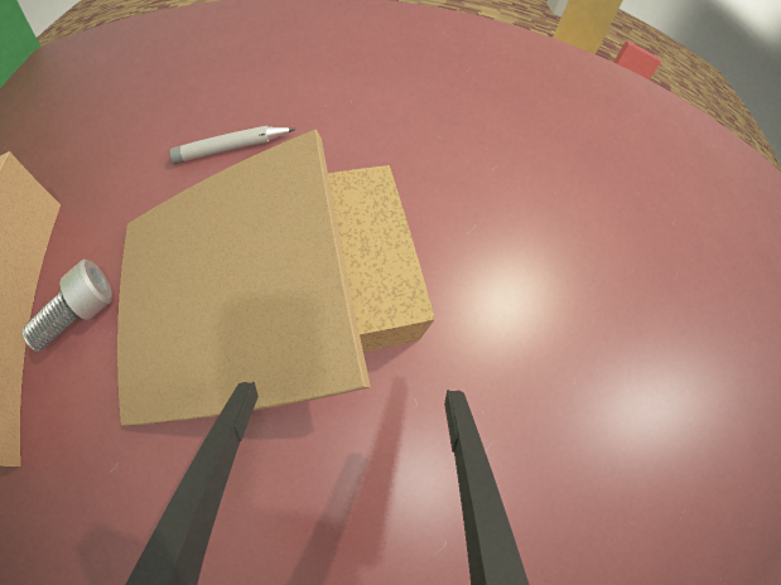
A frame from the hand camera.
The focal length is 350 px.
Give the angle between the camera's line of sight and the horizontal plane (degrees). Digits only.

68

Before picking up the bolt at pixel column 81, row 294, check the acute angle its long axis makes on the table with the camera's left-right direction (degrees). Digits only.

39

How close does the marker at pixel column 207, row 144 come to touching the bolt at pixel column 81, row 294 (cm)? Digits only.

8.8

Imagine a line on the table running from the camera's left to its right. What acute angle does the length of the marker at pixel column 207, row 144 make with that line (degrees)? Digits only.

13

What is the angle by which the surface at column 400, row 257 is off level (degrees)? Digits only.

0

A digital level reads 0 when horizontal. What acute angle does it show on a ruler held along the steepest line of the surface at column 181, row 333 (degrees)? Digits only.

18

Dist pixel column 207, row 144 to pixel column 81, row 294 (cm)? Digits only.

12.7

